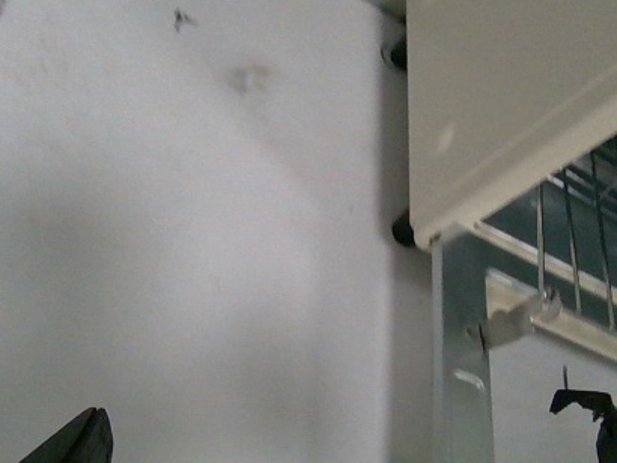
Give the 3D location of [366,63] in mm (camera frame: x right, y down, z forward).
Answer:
(37, -107, 398)

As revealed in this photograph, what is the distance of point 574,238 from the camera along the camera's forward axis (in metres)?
0.322

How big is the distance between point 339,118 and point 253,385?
0.177 m

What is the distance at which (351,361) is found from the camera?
278 mm

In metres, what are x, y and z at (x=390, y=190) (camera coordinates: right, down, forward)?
(0.047, -0.023, 0.350)

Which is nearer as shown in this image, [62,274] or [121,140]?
[62,274]

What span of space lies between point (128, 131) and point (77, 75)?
0.034 metres

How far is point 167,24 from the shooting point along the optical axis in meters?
0.323

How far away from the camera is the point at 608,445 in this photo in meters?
0.096

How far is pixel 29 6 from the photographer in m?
0.282

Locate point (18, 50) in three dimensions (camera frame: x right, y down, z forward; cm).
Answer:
(-12.8, -8.0, 26.7)

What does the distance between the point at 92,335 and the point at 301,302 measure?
0.321 ft

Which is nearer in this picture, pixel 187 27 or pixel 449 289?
pixel 449 289

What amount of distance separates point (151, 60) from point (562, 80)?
0.190 metres

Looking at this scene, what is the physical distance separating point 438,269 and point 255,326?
0.278 feet

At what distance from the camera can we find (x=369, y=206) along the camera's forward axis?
13.18 inches

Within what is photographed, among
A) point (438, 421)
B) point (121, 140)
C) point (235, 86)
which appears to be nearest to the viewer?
point (438, 421)

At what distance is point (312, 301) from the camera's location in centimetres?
28.3

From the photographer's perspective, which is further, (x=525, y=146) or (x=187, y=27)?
(x=187, y=27)

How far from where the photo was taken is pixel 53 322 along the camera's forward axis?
216mm

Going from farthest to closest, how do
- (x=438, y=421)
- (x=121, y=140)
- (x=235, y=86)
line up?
1. (x=235, y=86)
2. (x=121, y=140)
3. (x=438, y=421)

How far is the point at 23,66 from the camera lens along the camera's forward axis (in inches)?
10.40

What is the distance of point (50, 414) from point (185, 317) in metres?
0.066
